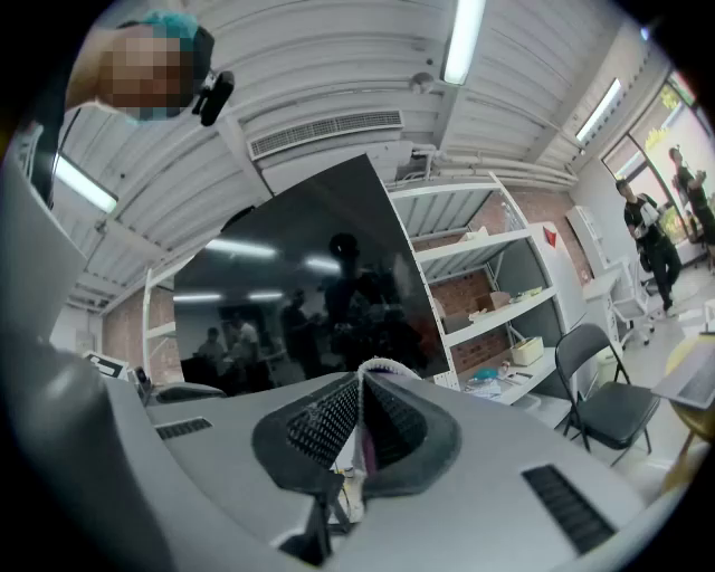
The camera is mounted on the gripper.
Looking at the point at <508, 340> and the point at <389, 307>, the camera sits closer to the point at <389, 307>.
Looking at the point at <491, 350> and the point at <359, 269>, the camera sits closer to the point at <359, 269>.
Looking at the point at <293, 190> and the point at <377, 341>, the camera sits closer to the point at <377, 341>.
The camera is separated from the point at <458, 332> by 68 cm.
